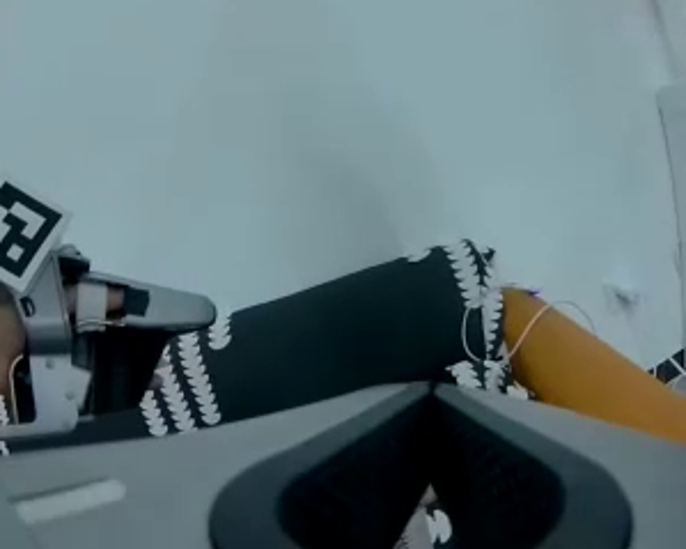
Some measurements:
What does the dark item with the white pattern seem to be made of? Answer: Fabric
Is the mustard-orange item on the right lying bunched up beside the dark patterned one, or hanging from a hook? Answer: It is lying next to the dark patterned item, not hanging from a hook.
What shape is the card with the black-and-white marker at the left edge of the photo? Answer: The marker card looks square and is tilted at an angle.
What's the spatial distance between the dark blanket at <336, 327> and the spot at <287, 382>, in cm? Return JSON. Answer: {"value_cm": 12.9}
